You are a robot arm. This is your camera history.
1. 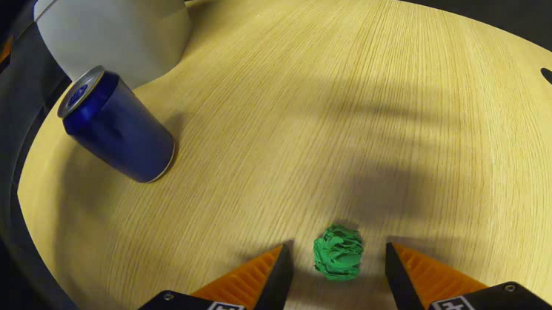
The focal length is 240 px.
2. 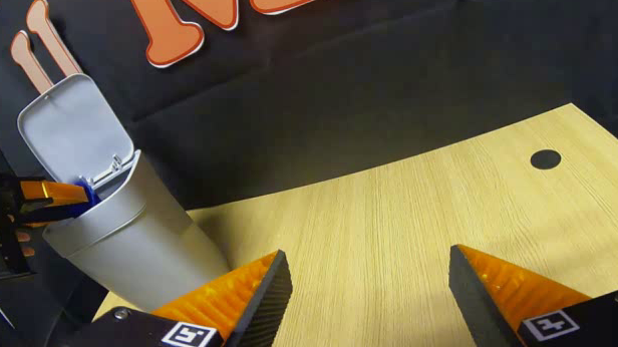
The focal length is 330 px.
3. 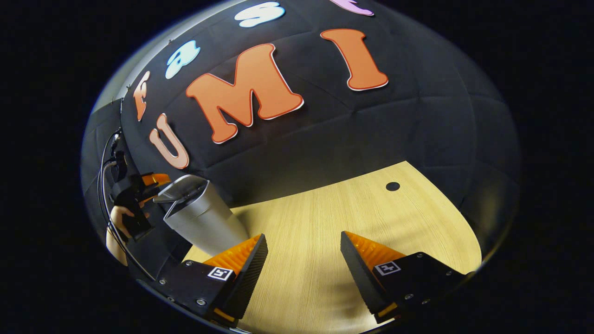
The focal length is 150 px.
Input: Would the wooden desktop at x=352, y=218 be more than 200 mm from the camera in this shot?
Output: yes
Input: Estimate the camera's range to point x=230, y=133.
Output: around 470 mm
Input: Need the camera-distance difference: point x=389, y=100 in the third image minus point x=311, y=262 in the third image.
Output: around 51 mm
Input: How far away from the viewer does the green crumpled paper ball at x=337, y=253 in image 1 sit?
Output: around 121 mm
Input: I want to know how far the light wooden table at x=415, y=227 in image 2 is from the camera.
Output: around 471 mm
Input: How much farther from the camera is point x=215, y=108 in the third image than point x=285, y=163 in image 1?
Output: 236 mm
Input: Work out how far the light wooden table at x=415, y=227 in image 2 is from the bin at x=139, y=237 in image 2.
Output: around 397 mm
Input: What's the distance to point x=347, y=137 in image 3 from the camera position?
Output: around 482 mm
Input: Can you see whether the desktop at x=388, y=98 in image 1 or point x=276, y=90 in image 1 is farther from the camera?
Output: point x=276, y=90 in image 1
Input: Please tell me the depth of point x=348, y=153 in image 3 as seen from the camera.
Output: around 522 mm
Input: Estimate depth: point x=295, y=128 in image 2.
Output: around 557 mm
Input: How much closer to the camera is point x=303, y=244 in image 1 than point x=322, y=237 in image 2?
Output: 398 mm
